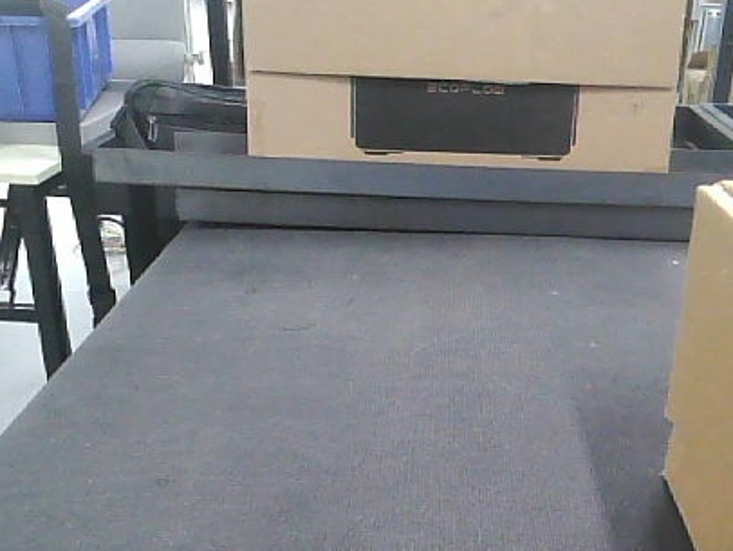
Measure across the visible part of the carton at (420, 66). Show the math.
Physical span ≈ 46.1 cm
Edge pixels: (248, 66), (677, 66)
Apparent span = 677 - 248 = 429 px
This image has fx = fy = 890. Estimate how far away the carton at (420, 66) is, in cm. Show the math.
Depth = focal length · physical span / apparent span = 890 · 46.1 / 429 = 95.6 cm
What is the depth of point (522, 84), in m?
0.97
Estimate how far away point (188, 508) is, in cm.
54.7
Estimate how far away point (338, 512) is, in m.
0.55
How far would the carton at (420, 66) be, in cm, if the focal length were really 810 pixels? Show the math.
Depth = focal length · physical span / apparent span = 810 · 46.1 / 429 = 87.0 cm
